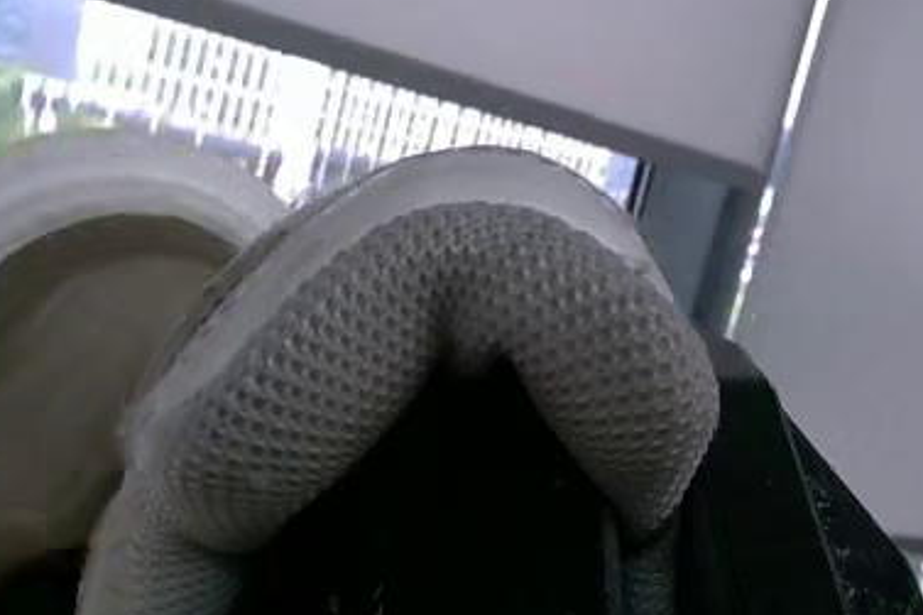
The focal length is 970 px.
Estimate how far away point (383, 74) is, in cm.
94.9
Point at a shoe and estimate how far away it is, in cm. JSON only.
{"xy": [422, 432], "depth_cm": 6.7}
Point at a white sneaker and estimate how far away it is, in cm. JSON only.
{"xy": [471, 263], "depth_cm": 6.0}
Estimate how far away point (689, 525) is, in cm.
6.5
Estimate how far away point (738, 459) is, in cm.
6.7
